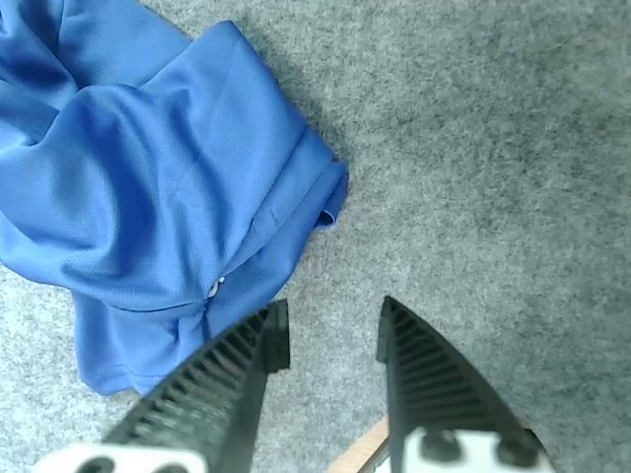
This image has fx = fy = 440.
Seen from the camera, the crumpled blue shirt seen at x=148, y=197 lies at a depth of 8 in.
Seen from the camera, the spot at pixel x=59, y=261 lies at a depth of 7 in.
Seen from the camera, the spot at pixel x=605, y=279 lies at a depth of 9 in.
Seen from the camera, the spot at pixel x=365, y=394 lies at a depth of 10 in.
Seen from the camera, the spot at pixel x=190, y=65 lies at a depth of 8 in.
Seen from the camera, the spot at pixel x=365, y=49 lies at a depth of 9 in.
